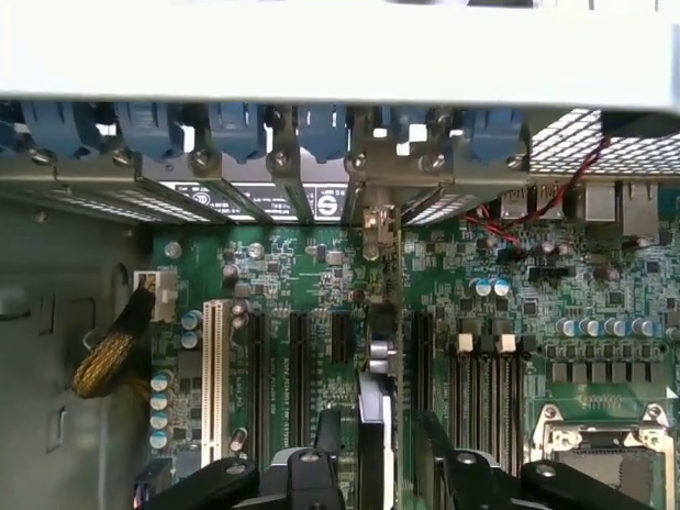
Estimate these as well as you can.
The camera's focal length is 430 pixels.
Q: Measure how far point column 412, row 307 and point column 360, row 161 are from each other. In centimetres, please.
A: 12.5 cm.
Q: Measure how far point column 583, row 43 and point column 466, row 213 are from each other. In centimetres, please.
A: 14.6 cm.
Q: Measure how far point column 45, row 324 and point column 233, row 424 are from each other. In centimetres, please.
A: 10.2 cm.
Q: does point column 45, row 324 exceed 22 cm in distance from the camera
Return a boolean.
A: False
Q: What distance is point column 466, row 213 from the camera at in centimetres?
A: 21.4 cm.
